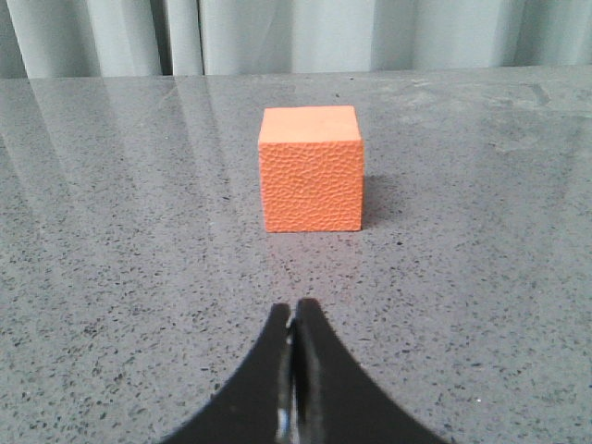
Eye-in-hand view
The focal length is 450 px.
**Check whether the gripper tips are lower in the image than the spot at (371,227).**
Yes.

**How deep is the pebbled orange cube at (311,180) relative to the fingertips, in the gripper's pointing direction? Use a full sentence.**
Looking down the gripper's axis, the fingertips are behind the pebbled orange cube at (311,180) by 154 mm.

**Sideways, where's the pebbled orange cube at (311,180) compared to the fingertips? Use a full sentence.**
The left/right gap between the gripper fingers and the pebbled orange cube at (311,180) measures 6 mm to the right.

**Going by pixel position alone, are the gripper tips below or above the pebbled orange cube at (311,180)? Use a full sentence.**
In the picture, the gripper tips are below the pebbled orange cube at (311,180).

